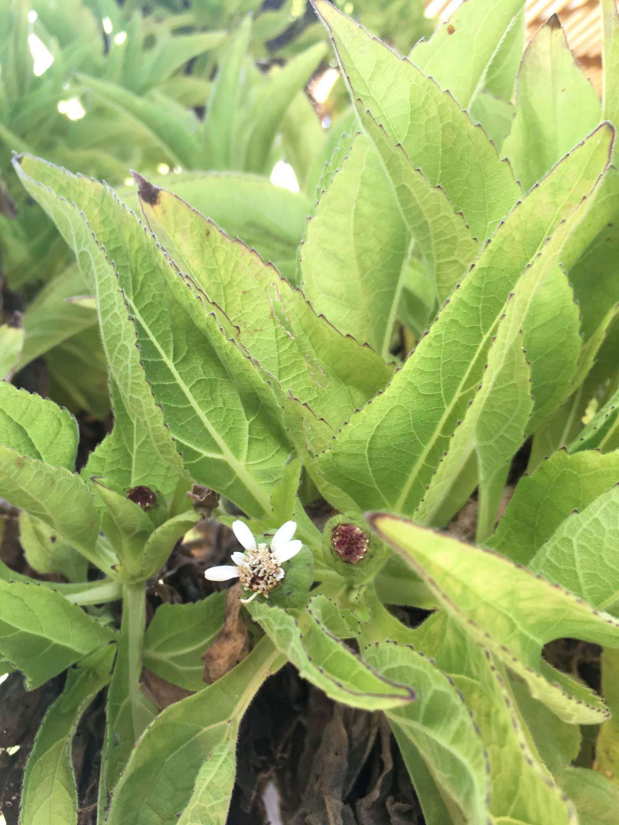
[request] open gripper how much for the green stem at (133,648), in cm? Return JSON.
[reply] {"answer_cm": 0.6}
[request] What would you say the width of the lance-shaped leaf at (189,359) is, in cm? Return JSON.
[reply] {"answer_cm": 4.2}
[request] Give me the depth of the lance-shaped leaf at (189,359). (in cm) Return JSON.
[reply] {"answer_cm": 19.8}
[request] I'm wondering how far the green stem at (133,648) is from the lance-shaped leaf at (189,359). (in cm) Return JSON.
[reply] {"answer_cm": 7.5}
